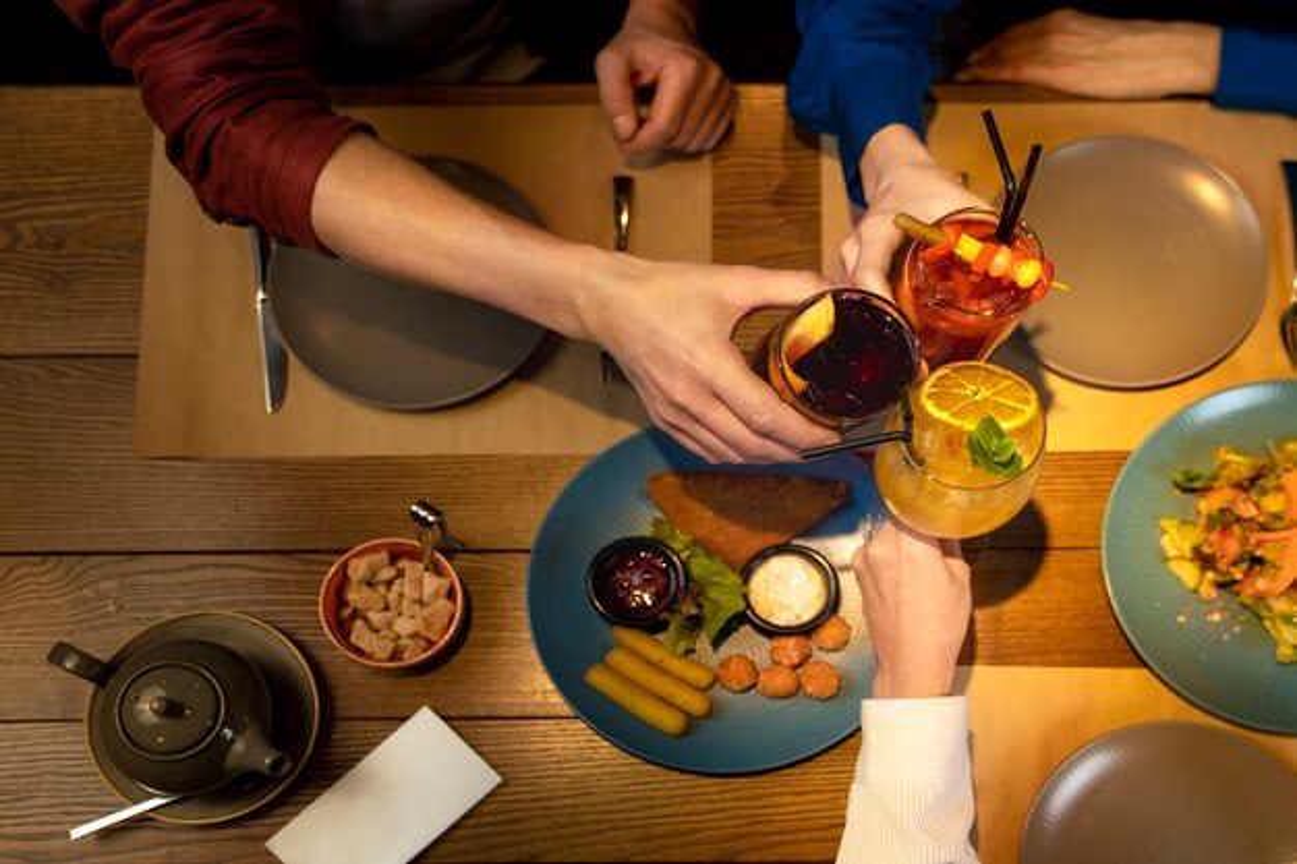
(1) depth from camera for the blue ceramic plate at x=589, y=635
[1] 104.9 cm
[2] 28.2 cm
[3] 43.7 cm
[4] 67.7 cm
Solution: [1]
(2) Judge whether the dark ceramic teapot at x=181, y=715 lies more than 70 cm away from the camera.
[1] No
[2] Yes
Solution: [2]
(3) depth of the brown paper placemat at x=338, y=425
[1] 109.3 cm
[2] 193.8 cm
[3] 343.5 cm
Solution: [1]
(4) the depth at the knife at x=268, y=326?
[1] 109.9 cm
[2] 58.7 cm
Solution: [1]
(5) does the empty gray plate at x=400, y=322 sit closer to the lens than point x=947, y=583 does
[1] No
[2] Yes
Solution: [1]
